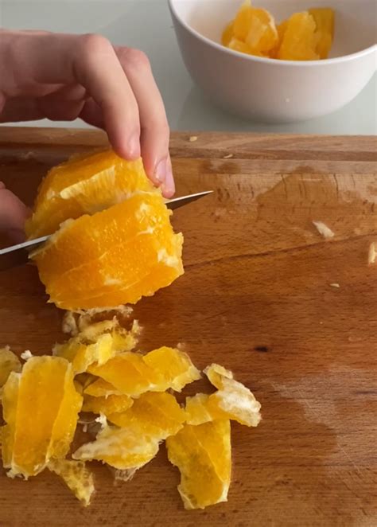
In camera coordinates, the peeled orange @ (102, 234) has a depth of forty-six centimetres.
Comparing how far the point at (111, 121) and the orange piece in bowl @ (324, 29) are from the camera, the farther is the orange piece in bowl @ (324, 29).
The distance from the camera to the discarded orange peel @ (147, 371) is forty-six centimetres.
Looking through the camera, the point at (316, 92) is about fifty-four centimetres away.
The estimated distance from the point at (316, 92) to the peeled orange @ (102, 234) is sixteen centimetres.
